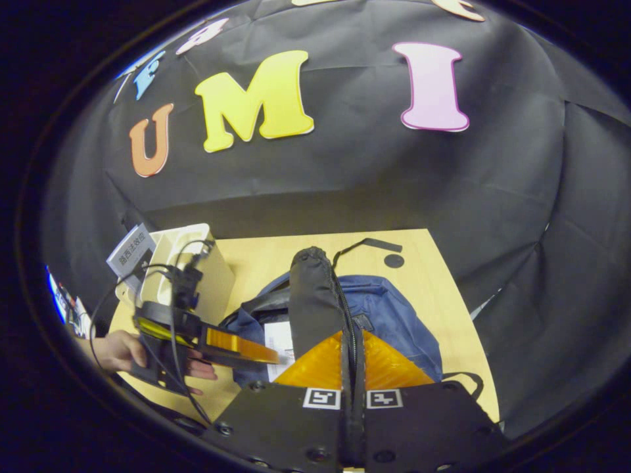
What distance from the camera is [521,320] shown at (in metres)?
0.454

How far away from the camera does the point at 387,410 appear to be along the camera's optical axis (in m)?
0.049

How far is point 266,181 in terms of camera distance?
60.4 centimetres

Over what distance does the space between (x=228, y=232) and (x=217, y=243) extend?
0.075m

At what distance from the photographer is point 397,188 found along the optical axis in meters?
0.555

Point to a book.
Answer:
(131, 253)

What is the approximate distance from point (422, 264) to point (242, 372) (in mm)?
536

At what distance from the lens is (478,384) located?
0.711 ft

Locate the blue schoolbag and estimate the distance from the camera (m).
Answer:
(388, 315), 0.373 m

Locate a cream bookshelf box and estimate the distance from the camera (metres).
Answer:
(215, 278), 0.503 metres

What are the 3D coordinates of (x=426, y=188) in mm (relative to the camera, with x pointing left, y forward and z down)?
(-296, 526, -158)

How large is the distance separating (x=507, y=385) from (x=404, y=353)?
0.733 m

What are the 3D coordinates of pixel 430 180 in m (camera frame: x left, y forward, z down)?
(-0.300, 0.505, -0.180)

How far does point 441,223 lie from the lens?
578 mm

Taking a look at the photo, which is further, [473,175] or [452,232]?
[452,232]

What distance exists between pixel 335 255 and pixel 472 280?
1.757ft

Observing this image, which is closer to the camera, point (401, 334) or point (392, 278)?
point (401, 334)

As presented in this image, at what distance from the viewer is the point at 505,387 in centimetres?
37.3

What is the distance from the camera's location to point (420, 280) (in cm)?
48.9

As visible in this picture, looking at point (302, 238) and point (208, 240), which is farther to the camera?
point (302, 238)
